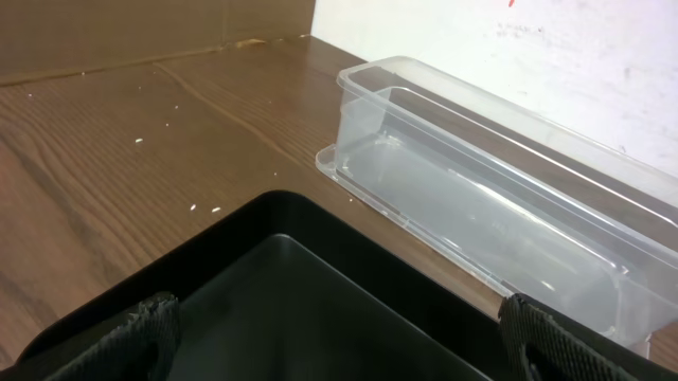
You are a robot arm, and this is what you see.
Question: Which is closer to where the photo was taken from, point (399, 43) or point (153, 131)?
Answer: Point (153, 131).

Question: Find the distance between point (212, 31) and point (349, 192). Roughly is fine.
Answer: 37 centimeters.

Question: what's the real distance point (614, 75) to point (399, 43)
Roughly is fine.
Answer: 31 centimeters.

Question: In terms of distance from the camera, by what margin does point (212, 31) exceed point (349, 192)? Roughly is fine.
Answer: 18 centimeters.

